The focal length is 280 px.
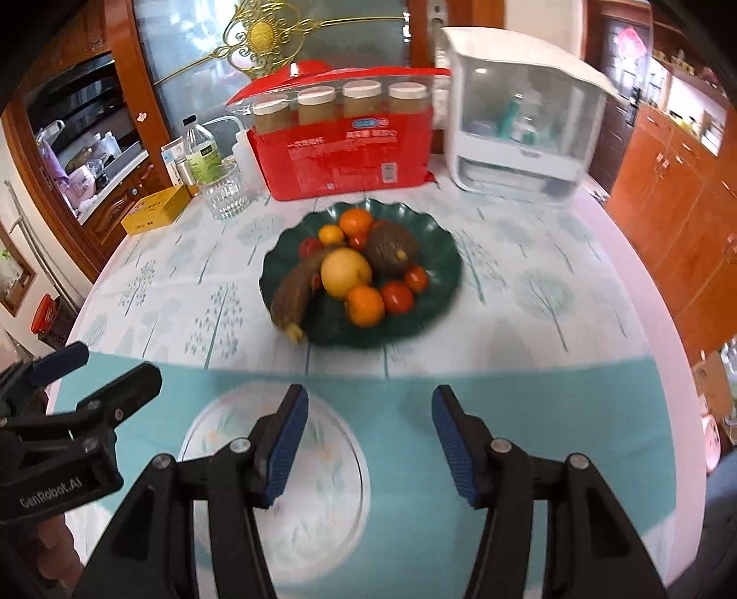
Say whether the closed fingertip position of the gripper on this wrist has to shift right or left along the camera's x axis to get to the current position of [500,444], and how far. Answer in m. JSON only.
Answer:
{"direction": "right", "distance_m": 0.038}

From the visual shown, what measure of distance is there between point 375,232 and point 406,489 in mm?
258

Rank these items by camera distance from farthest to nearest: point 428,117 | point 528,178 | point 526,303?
1. point 528,178
2. point 428,117
3. point 526,303

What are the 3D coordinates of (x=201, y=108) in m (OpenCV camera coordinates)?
(-0.402, -0.500, 0.444)

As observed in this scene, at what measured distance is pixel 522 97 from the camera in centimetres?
28.3

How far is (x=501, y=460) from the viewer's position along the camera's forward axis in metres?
0.065

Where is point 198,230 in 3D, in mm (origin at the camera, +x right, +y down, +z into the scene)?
(-328, -167, 450)

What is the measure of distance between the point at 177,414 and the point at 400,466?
25.0 cm

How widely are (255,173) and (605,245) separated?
677 millimetres

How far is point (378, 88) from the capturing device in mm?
302

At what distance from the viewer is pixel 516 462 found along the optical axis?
0.063 m

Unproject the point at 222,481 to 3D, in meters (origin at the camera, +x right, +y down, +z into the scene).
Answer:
(-0.039, 0.044, 0.058)

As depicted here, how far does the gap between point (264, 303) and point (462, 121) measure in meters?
0.388

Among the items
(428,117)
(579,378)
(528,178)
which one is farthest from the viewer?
(528,178)

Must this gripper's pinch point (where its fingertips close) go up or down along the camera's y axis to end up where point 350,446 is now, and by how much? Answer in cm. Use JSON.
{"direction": "down", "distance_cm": 8.0}

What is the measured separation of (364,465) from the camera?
0.733 ft

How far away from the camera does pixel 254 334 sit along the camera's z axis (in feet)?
1.011

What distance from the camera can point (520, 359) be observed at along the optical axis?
0.266 m

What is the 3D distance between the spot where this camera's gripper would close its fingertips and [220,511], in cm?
8.9

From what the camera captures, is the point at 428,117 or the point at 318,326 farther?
the point at 428,117

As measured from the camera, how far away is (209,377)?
28.0cm

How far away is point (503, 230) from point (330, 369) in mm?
321

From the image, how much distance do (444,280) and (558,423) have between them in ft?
0.661

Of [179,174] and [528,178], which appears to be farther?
[179,174]

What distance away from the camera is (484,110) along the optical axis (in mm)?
319

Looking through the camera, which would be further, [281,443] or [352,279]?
[352,279]

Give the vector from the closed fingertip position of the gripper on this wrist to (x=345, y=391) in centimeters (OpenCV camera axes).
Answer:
(-2.5, 3.5, 13.5)
